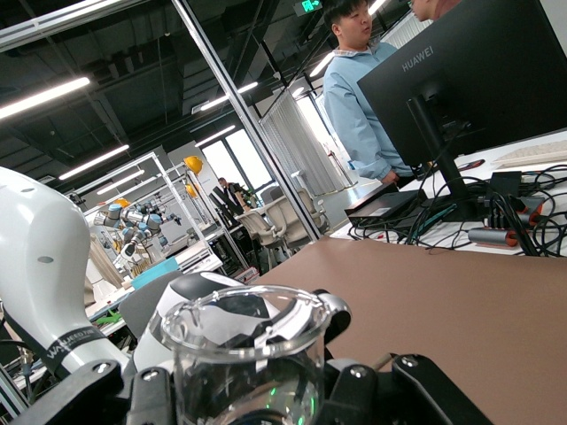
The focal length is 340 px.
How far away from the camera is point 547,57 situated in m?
0.61

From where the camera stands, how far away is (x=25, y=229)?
36.1 cm

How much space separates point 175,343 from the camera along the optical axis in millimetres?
105

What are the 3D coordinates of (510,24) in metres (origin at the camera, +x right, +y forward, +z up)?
(0.420, 0.633, 0.354)

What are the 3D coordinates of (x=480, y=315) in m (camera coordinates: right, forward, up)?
(0.286, 0.498, -0.149)

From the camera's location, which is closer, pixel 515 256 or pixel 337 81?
pixel 515 256

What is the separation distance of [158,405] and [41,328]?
1.103 ft

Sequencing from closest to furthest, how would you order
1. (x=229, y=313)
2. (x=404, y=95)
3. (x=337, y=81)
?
(x=229, y=313), (x=404, y=95), (x=337, y=81)

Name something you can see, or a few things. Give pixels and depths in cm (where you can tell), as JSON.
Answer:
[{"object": "monitor", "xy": [469, 80], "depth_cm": 75.1}, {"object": "person", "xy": [363, 106]}]

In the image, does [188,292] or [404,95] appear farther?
[404,95]

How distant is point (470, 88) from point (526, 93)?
0.12 meters

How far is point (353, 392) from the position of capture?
101mm

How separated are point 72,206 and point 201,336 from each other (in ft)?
1.22

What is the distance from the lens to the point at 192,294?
0.28 metres

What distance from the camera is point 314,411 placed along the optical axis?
88 millimetres

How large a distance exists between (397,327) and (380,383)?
0.52 metres

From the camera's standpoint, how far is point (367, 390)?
0.10 m

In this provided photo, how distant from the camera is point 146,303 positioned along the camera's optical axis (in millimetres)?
2162
